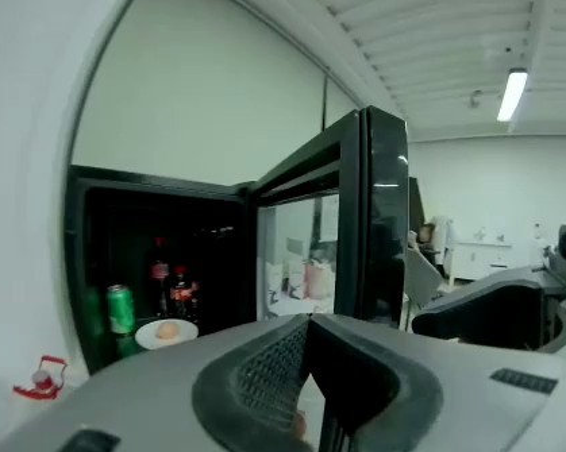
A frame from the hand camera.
depth of the plate
[m] About 0.54 metres
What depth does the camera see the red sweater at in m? Not found
Verify: the spot at [493, 266] has smaller depth from the camera than the spot at [170, 45]. Return a boolean. False
